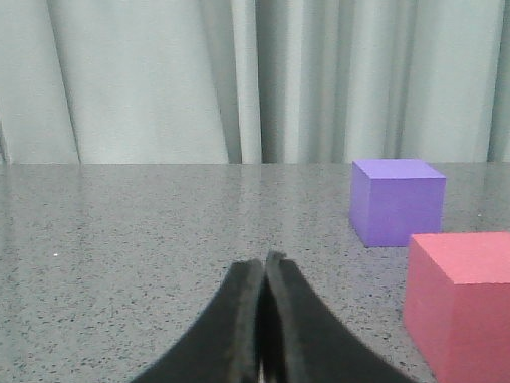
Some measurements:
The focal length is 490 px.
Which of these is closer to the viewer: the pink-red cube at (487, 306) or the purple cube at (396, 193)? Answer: Looks like the pink-red cube.
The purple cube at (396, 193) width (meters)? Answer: It measures about 0.080m.
